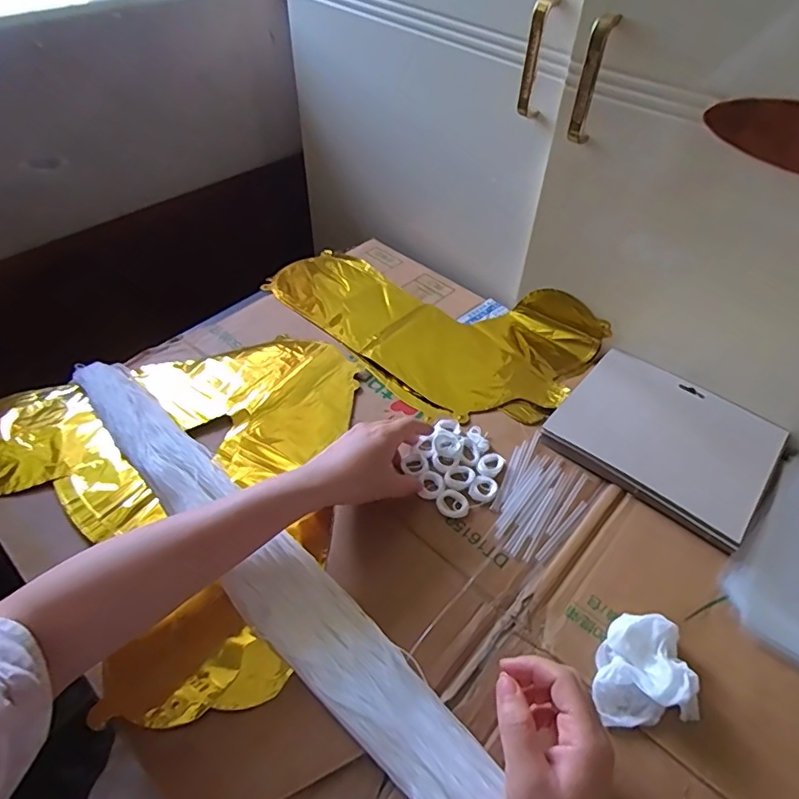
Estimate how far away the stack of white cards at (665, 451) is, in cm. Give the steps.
Opposite edges: (573, 390), (762, 498)
True span ≈ 21.8 cm
Apparent span = √((762 − 573)² + (498 − 390)²) = 218 px
Focal length ≈ 540 px
Distance = focal length × true span ÷ apparent span = 540 × 21.8 ÷ 218 = 54.0 cm
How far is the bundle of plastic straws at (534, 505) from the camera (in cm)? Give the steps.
Opposite edges: (564, 459), (499, 545)
True span ≈ 9.9 cm
Apparent span = √((564 − 499)² + (545 − 459)²) = 108 px
Distance = focal length × true span ÷ apparent span = 540 × 9.9 ÷ 108 = 49.5 cm
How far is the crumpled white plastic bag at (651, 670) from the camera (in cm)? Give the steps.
Opposite edges: (645, 614), (645, 726)
True span ≈ 8.1 cm
Apparent span = 726 − 614 = 112 px
Distance = focal length × true span ÷ apparent span = 540 × 8.1 ÷ 112 = 39.1 cm
